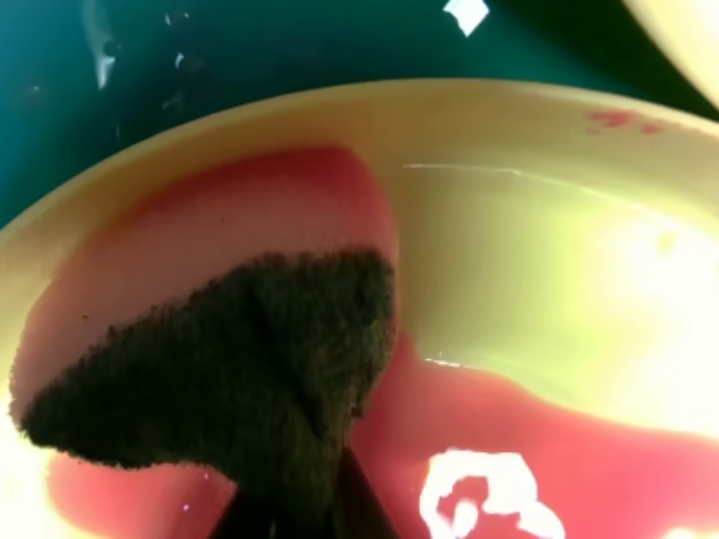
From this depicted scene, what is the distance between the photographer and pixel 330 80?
3.45 inches

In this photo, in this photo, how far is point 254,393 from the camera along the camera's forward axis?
70 millimetres

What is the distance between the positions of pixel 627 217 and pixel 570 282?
0.51 inches

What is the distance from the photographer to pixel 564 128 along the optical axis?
86mm

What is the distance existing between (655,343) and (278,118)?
0.236 ft

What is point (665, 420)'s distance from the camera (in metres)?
0.11

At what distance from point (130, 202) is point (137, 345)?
0.03m

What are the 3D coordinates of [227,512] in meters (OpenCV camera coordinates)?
(-0.016, 0.029, 0.069)

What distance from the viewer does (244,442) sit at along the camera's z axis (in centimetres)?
7.1

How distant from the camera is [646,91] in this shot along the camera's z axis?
0.09 metres

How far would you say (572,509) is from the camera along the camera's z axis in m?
0.11

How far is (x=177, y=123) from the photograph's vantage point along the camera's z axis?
9.0cm

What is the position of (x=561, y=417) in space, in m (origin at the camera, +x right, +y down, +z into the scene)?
(0.034, 0.025, 0.104)

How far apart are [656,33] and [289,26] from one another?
0.05 metres

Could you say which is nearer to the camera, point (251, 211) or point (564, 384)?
point (251, 211)

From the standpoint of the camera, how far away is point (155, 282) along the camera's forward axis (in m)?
0.07

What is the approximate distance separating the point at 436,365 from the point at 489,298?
14 millimetres

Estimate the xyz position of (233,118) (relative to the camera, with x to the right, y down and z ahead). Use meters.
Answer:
(-0.019, -0.022, 0.084)

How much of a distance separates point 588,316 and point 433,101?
44mm
